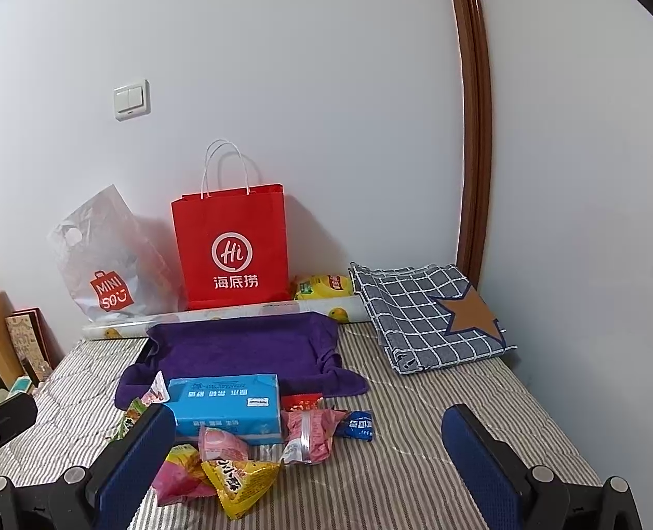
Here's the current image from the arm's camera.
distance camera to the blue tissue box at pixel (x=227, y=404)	34.7 cm
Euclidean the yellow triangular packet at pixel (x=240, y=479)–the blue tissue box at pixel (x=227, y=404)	10.6 cm
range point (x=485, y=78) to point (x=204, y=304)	85.0 cm
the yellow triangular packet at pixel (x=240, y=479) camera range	25.7 cm
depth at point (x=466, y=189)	75.2 cm
